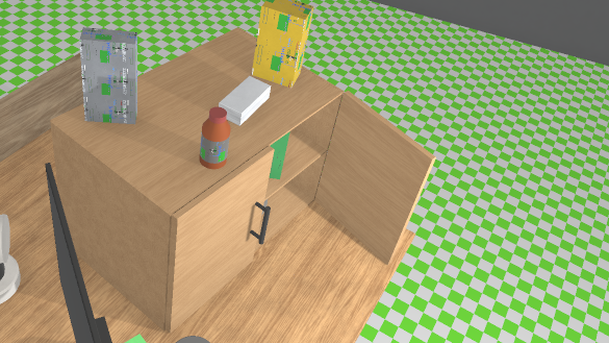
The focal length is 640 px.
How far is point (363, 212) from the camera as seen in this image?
1519 millimetres

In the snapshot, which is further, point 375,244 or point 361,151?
point 375,244

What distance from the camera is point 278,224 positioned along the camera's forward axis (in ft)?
5.130

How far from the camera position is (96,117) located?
1.191 metres

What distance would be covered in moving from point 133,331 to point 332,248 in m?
0.491

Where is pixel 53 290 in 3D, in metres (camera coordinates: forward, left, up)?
(1.344, 0.515, -0.243)

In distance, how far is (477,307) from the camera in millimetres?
2637

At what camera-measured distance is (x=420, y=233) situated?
112.99 inches

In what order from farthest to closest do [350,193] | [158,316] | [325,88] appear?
[350,193] > [325,88] > [158,316]

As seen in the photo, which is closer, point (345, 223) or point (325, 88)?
point (325, 88)

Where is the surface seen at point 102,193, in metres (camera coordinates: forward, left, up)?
(1.190, 0.371, -0.040)

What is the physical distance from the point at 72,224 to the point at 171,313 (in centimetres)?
28.9

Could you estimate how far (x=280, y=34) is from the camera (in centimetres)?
129.5

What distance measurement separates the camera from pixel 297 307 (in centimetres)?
141.6

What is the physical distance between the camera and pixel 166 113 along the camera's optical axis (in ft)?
4.102

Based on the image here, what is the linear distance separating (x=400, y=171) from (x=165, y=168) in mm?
506

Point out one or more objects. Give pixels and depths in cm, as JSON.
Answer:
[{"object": "bottle", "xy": [214, 139], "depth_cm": 111.4}, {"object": "box", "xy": [281, 40], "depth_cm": 130.2}]

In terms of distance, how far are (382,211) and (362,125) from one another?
20.9 cm
